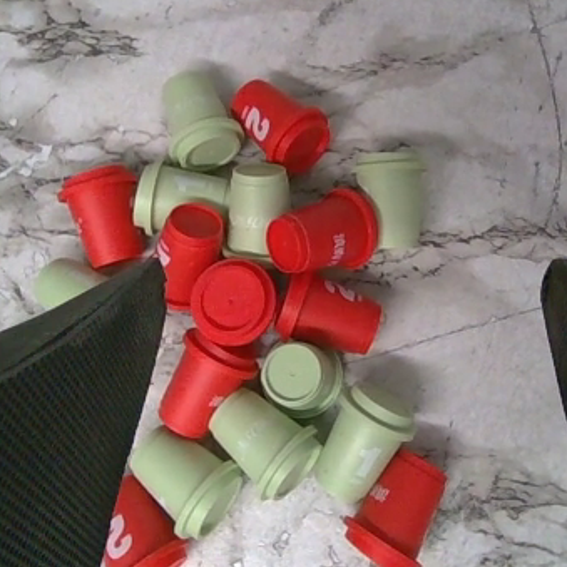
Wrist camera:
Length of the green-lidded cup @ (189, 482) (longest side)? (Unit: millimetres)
approx. 48 mm

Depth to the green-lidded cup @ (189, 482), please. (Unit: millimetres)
approx. 271 mm

